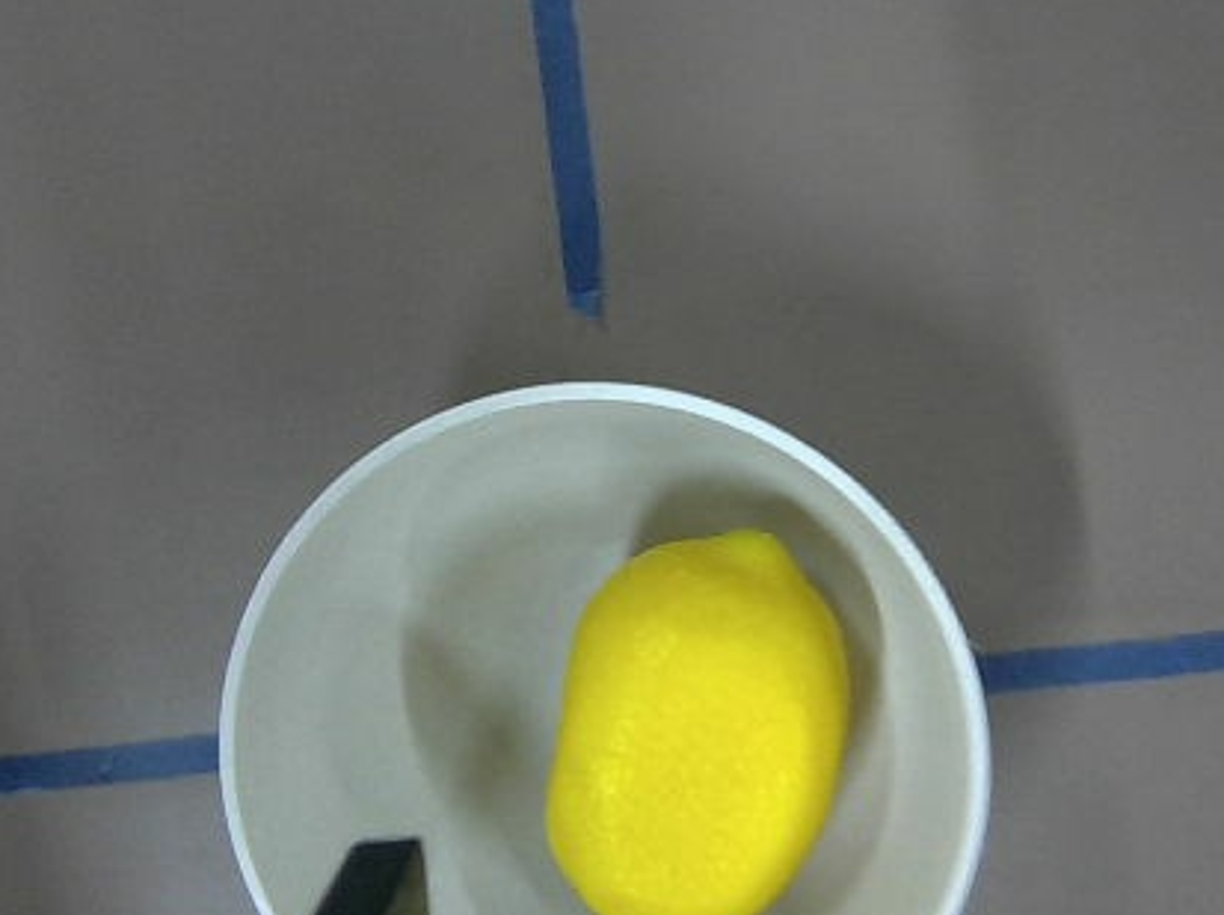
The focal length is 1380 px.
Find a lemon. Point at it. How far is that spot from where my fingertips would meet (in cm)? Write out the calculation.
Where the fingertips would meet: pixel (837, 866), depth ≈ 16.0 cm
Lemon: pixel (706, 676), depth ≈ 29.2 cm
Forward = object depth − fingertip depth = 29.2 − 16.0 = 13.2 cm
Right of the fingertips ≈ -1.8 cm
Down from the fingertips ≈ 0.7 cm
Straight-line distance = √(forward² + right² + down²) = √(13.2² + (-1.8)² + 0.7²) = 13.3 cm
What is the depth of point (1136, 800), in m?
0.332
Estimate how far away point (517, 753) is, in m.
0.345
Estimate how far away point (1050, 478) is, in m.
0.324
